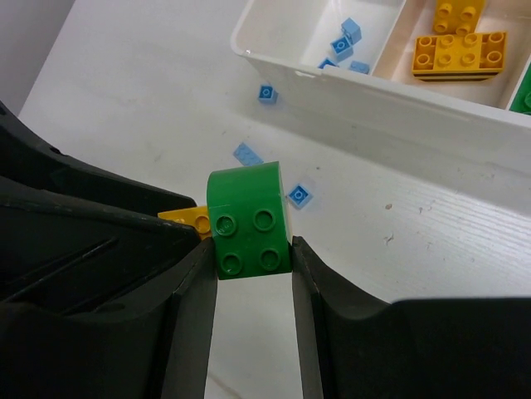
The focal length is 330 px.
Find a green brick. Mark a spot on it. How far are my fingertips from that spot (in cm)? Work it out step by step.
Where the fingertips would meet: pixel (255, 244), depth ≈ 14.9 cm
Green brick: pixel (246, 199), depth ≈ 13.3 cm
Forward = object depth - fingertip depth = 13.3 - 14.9 = -1.6 cm
Right of the fingertips ≈ -0.3 cm
Down from the fingertips ≈ -2.0 cm
Straight-line distance = √(forward² + right² + down²) = √((-1.6)² + (-0.3)² + (-2.0)²) = 2.6 cm
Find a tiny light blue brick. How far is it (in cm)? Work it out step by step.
Pixel: (299, 197)
Edges: (292, 189), (306, 204)
Size in pixels = √((306 - 292)² + (204 - 189)²) = 21 px
Real size ≈ 1.9 cm
Distance = focal length · real size / size in pixels = 330 · 1.9 / 21 = 29.9 cm
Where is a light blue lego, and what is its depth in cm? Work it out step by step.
Pixel: (351, 29)
Edges: (345, 21), (358, 40)
Size in pixels = √((358 - 345)² + (40 - 21)²) = 23 px
Real size ≈ 2.1 cm
Distance = focal length · real size / size in pixels = 330 · 2.1 / 23 = 30.1 cm
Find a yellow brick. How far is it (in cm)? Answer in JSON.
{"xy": [192, 216], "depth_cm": 15.5}
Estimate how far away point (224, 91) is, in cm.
35.2
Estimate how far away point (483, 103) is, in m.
0.255
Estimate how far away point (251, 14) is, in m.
0.247
